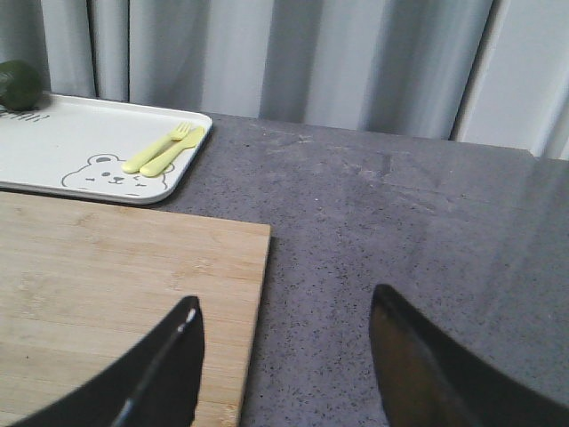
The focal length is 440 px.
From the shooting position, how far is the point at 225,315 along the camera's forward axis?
326 millimetres

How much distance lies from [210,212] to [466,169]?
1.274 feet

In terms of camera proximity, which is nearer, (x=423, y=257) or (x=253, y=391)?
(x=253, y=391)

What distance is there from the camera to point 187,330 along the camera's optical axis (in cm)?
9.3

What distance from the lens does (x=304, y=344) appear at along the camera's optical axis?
1.087 feet

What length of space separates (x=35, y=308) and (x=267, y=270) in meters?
0.183

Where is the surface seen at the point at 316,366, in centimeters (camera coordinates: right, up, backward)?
(2.5, -11.7, -31.5)

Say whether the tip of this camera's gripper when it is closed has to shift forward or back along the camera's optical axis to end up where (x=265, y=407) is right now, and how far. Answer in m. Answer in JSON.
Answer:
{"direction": "forward", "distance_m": 0.168}

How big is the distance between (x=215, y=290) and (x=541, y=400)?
11.82 inches

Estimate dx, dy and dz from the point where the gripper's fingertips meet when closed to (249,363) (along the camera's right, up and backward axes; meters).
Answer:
(-0.026, -0.081, -0.195)

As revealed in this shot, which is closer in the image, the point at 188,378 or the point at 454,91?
the point at 188,378

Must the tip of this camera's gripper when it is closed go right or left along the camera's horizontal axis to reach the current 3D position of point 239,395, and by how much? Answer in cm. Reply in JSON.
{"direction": "left", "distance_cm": 2.9}

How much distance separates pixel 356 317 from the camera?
362 mm

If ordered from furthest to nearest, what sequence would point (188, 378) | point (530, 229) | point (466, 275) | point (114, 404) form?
point (530, 229) > point (466, 275) > point (188, 378) > point (114, 404)

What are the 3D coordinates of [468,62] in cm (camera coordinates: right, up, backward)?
(29.1, 21.9, -68.9)

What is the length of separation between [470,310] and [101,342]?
298mm

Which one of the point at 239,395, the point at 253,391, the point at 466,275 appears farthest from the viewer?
the point at 466,275

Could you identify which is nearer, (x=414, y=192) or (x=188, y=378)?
(x=188, y=378)

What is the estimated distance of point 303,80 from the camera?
73.6 centimetres

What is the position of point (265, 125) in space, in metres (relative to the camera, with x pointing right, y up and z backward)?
(-0.027, 0.127, -0.716)

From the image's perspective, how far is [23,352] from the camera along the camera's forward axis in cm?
28.4

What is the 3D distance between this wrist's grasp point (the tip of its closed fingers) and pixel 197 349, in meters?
0.027

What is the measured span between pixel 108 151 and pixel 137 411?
54.9 cm

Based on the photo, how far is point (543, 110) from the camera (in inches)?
27.23

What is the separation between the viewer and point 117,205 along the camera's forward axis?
46.4 centimetres

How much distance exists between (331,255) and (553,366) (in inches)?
7.81

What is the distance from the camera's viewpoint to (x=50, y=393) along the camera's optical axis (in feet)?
0.859
